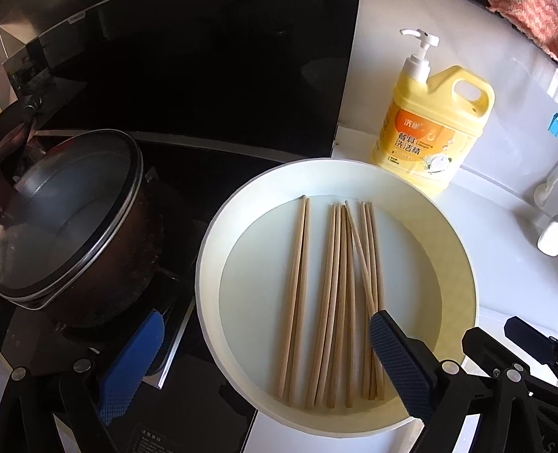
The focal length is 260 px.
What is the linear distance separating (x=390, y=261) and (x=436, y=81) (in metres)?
0.23

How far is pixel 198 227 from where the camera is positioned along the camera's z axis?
1.019ft

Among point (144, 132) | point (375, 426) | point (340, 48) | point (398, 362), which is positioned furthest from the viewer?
point (144, 132)

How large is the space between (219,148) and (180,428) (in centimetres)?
41.1

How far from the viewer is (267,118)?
1.185ft

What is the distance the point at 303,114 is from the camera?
1.118 ft

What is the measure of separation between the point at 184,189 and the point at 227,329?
225 millimetres

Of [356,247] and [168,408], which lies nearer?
[168,408]

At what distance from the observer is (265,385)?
0.686ft

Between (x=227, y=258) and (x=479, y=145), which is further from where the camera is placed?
(x=479, y=145)

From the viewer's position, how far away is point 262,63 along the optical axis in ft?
0.95

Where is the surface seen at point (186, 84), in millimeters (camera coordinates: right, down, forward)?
(-139, -222, 339)

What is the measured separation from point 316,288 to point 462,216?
0.31 m

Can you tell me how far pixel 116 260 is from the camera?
162 millimetres

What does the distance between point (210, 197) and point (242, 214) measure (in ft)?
0.33

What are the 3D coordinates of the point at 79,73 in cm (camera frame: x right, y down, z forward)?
(-39.8, -32.1, 33.9)

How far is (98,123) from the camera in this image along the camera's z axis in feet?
1.47

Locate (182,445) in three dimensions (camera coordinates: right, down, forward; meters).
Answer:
(-0.098, 0.225, 0.183)

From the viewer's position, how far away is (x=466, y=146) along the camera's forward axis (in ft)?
0.92

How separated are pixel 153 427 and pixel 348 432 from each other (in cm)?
20.0

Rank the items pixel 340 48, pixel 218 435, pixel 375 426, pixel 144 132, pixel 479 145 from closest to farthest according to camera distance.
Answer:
1. pixel 375 426
2. pixel 218 435
3. pixel 340 48
4. pixel 479 145
5. pixel 144 132

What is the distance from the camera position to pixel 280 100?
13.00 inches

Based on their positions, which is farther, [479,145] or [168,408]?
[479,145]
